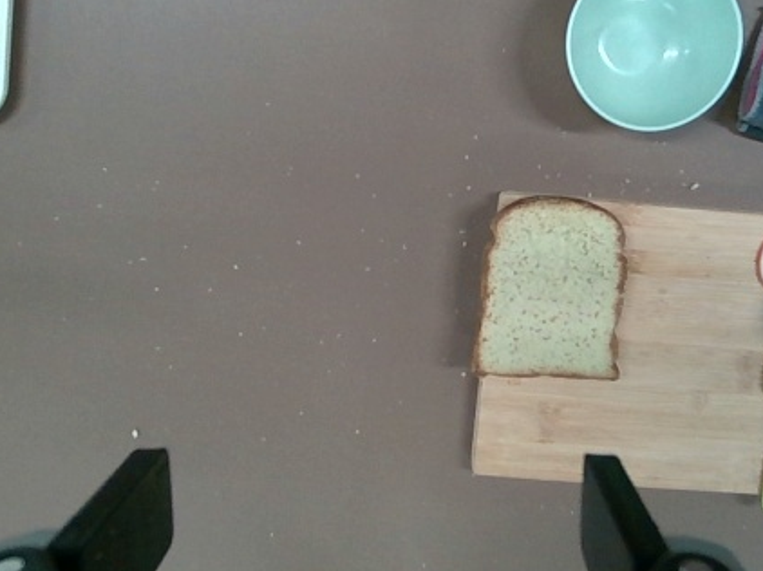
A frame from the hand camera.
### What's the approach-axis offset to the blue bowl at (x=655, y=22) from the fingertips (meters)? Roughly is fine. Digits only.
0.36

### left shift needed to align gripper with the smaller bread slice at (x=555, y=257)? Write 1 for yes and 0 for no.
0

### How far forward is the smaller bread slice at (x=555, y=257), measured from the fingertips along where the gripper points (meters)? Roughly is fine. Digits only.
0.36

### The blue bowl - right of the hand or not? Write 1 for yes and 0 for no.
1

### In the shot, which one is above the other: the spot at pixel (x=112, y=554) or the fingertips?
the fingertips

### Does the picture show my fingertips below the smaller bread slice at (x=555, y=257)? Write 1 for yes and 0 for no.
1

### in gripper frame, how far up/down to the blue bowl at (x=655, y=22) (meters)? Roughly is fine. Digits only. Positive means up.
0.16

